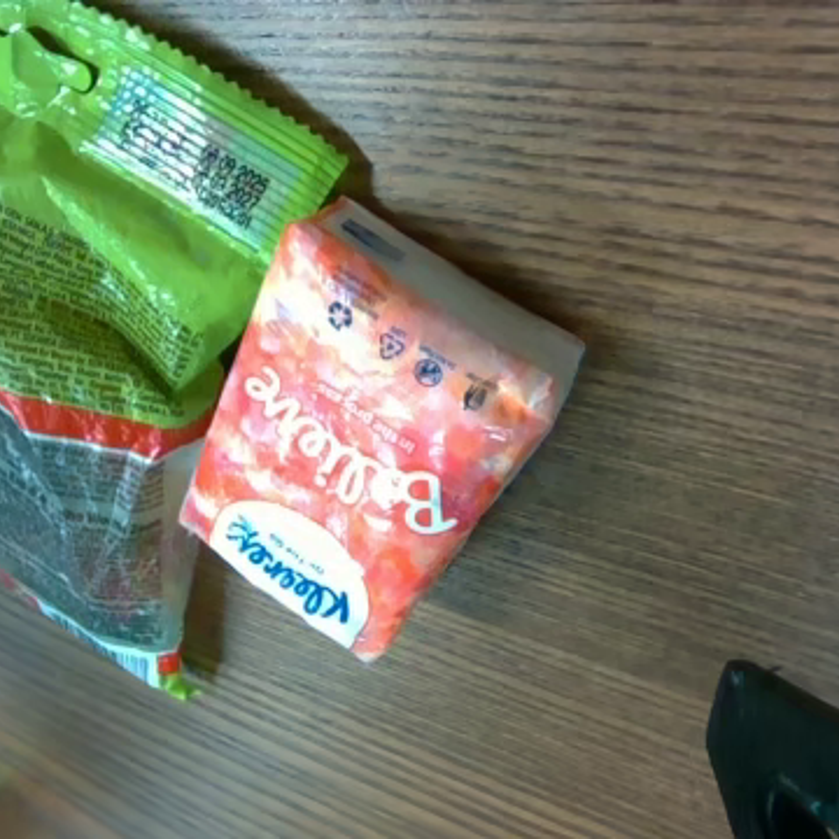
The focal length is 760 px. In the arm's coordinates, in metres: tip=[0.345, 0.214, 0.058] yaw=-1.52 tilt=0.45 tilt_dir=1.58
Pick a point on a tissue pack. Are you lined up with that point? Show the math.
Tissue pack: at (367, 432)
Spot straight below the gripper: (457, 528)
Gap right in the image ≈ -0.017 m
Gap up in the image ≈ 0.015 m
Image right, in the arm's axes = (cos(yaw), sin(yaw)) = (cos(-1.52), sin(-1.52)) = (0.051, -0.999)
Image up, in the arm's axes = (-sin(yaw), cos(yaw)) = (0.999, 0.051)
Move = gap right × image right + gap up × image up = -0.017 × (0.051, -0.999) + 0.015 × (0.999, 0.051) = (0.014, 0.018) m
New position = tip + move = (0.345, 0.214) + (0.014, 0.018) = (0.359, 0.232) m
Length of the move = √(0.014² + 0.018²) = 0.023 m
Lined up (within 0.02 m)? 0.023 ≥ 0.02, so no
